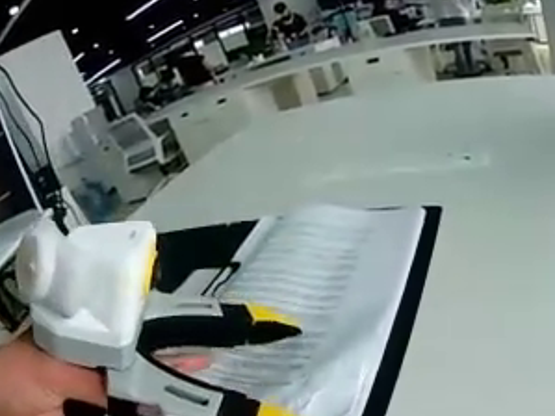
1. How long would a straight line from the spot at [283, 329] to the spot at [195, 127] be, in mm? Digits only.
2913
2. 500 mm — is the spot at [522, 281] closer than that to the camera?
Yep
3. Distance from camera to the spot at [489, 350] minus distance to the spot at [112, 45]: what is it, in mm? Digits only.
-4792
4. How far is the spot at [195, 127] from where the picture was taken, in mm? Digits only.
3031
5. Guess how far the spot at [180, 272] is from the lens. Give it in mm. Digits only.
503
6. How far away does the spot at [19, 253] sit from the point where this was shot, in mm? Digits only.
167
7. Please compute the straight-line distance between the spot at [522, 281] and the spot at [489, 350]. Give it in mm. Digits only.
80
